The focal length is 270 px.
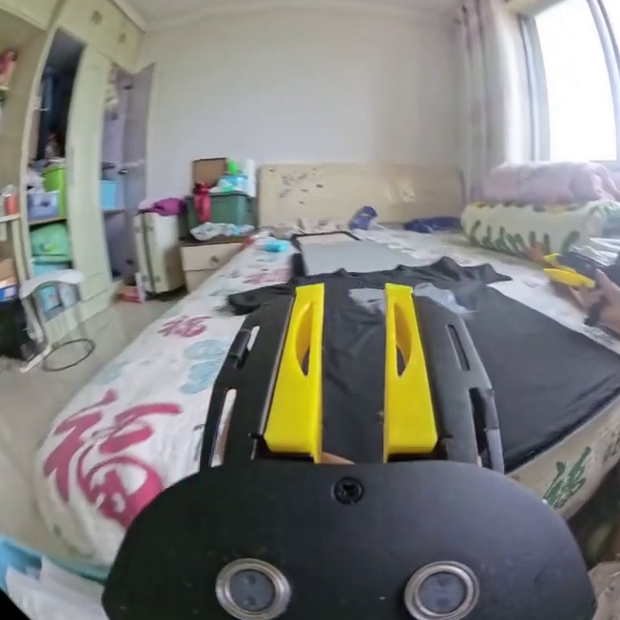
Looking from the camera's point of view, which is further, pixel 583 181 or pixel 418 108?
pixel 418 108

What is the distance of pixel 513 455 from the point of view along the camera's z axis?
0.790ft

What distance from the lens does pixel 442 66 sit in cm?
215.6

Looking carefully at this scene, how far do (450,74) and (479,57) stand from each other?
68.0 cm

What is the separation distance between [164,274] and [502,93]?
3879 mm

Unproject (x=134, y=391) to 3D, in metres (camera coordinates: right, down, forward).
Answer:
(-0.325, 0.154, 0.432)

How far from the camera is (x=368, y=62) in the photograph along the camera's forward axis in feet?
7.32

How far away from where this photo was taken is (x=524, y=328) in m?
0.50

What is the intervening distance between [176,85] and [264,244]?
2.58m

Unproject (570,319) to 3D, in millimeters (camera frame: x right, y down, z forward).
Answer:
(699, 51, 505)

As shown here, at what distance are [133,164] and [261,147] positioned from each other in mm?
1651

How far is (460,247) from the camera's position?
5.300 ft

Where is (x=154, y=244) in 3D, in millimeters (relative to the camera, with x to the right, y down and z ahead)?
(-1624, -617, 2486)

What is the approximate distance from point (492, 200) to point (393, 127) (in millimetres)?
1682

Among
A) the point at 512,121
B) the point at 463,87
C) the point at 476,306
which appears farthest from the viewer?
the point at 463,87

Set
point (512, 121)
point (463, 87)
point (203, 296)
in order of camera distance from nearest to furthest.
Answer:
1. point (203, 296)
2. point (512, 121)
3. point (463, 87)

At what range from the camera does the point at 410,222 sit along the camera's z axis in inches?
106.26

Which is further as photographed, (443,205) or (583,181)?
(443,205)

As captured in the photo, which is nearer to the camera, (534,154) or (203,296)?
(203,296)

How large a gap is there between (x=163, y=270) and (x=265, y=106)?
213.1 centimetres

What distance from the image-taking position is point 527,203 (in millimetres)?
1219

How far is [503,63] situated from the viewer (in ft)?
4.52

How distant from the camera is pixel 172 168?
2.67m
